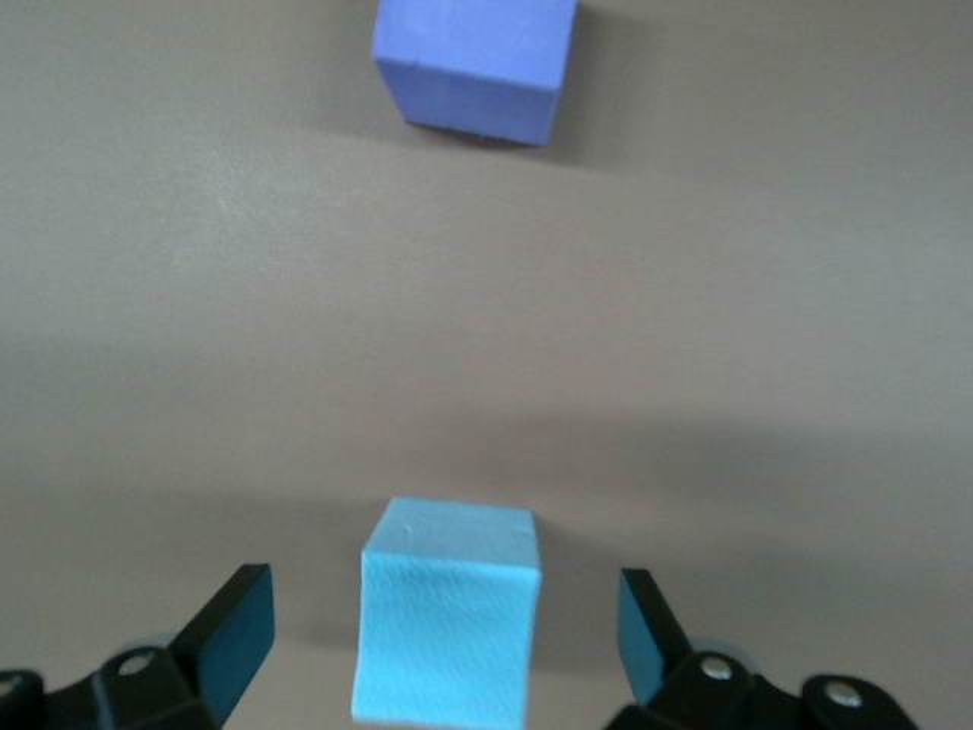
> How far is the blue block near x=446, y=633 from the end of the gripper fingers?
1.6 inches
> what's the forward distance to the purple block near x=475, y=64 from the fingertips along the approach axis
1.3 inches
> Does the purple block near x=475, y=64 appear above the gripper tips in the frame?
yes
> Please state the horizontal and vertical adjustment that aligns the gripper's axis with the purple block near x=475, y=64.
0.3 inches right, 5.9 inches up
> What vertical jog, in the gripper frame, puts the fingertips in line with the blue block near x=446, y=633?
1.2 inches down
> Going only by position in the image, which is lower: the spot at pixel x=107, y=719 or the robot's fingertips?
the spot at pixel x=107, y=719
